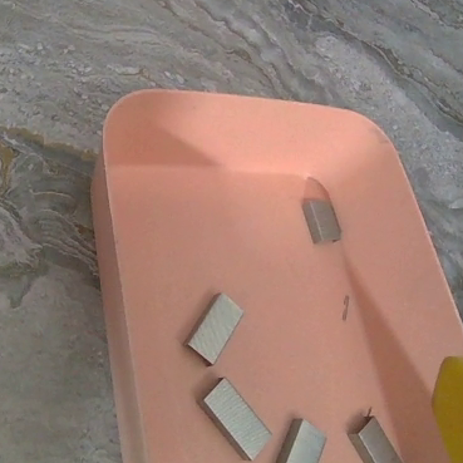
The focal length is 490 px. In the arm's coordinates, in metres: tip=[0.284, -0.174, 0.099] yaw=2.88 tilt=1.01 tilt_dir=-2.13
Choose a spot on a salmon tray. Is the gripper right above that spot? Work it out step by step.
Salmon tray: pixel (196, 212)
Going straight down, the gripper lands at: (120, 408)
Error right in the picture ≈ 0.036 m
Error up in the picture ≈ 0.081 m
Picture right, in the arm's axes = (cos(yaw), sin(yaw)) = (cos(2.88), sin(2.88)) = (-0.966, 0.259)
Picture up, in the arm's axes = (-sin(yaw), cos(yaw)) = (-0.259, -0.966)
Move = error right × picture right + error up × picture up = 0.036 × (-0.966, 0.259) + 0.081 × (-0.259, -0.966) = (-0.056, -0.069) m
Target = tip + move = (0.284, -0.174) + (-0.056, -0.069) = (0.228, -0.243) m
Length of the move = √((-0.056)² + (-0.069)²) = 0.089 m
Lined up (within 0.02 m)? 0.089 ≥ 0.02, so no
